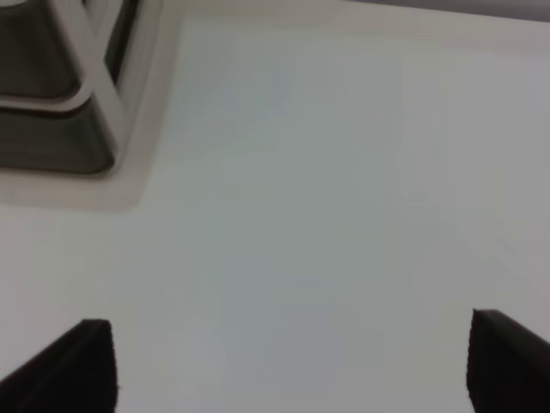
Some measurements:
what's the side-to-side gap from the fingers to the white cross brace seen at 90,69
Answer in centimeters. 11 cm left
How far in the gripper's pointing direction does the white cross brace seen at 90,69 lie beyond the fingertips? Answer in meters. approx. 0.25 m
